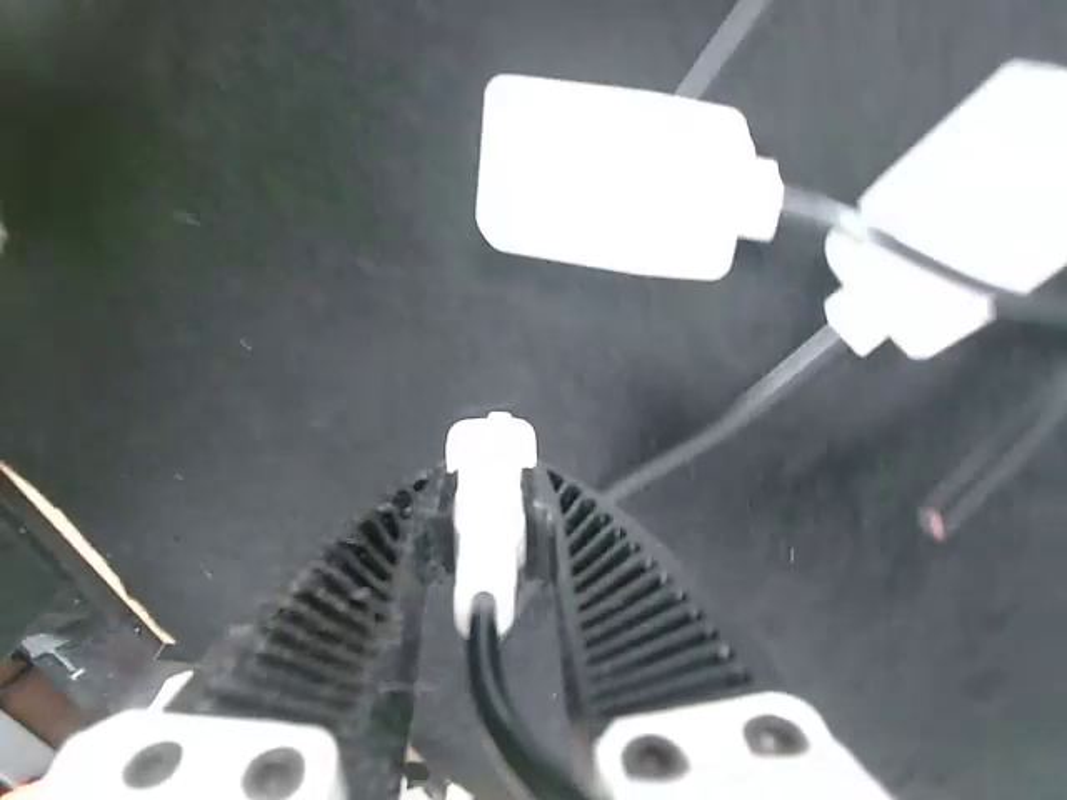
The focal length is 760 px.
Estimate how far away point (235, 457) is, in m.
0.200
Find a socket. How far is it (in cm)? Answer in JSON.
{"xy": [609, 175], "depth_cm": 15.5}
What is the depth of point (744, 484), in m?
0.201
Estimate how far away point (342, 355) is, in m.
0.186
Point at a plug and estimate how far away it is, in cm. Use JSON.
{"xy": [492, 520], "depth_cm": 11.9}
